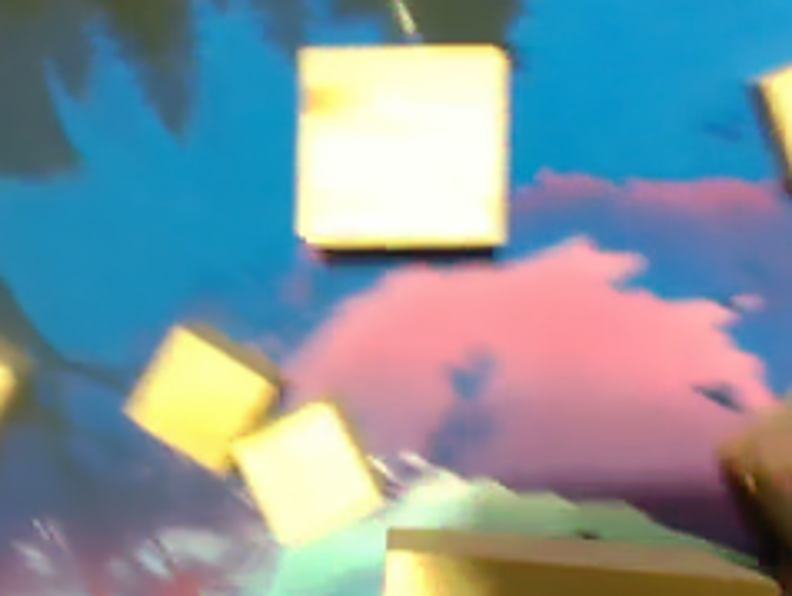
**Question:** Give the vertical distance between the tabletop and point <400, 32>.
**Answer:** approx. 0.0 centimeters

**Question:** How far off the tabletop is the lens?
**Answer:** approx. 42.9 centimeters

